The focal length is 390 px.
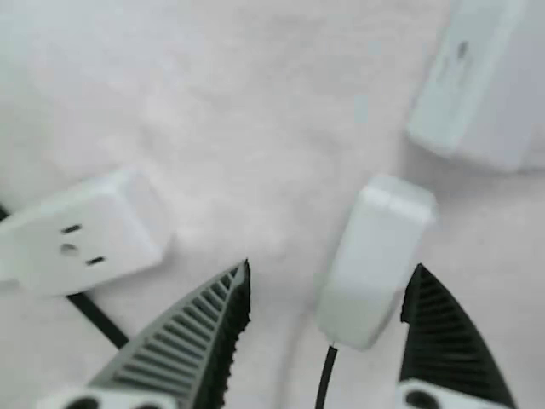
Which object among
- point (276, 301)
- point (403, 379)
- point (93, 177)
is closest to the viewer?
point (403, 379)

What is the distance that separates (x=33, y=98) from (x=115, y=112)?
0.070ft

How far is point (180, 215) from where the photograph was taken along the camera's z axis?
4.70 inches

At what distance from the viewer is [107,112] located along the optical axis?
105 mm

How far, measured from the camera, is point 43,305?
136 millimetres

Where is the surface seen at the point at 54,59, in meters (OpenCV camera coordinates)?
(-0.053, -0.036, 0.099)

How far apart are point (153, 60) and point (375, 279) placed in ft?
0.306

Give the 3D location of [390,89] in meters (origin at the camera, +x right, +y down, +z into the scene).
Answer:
(0.033, -0.029, 0.103)

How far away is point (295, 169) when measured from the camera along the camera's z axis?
113mm

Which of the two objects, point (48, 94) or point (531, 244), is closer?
point (48, 94)

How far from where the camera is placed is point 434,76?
0.100 meters

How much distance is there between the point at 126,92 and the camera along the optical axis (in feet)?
0.337

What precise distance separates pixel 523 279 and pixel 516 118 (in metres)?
0.068

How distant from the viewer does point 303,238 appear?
0.124 metres

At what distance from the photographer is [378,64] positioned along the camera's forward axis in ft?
0.327

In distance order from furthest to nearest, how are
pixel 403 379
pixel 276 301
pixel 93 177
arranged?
pixel 276 301
pixel 93 177
pixel 403 379

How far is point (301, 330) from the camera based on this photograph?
5.54 inches

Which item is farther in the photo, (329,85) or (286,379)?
(286,379)

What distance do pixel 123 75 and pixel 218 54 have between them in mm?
25

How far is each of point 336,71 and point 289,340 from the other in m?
0.095

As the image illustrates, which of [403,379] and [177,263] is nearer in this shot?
[403,379]

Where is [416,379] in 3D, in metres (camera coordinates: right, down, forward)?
(0.032, 0.038, 0.082)

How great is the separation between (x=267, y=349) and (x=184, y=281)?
0.042m
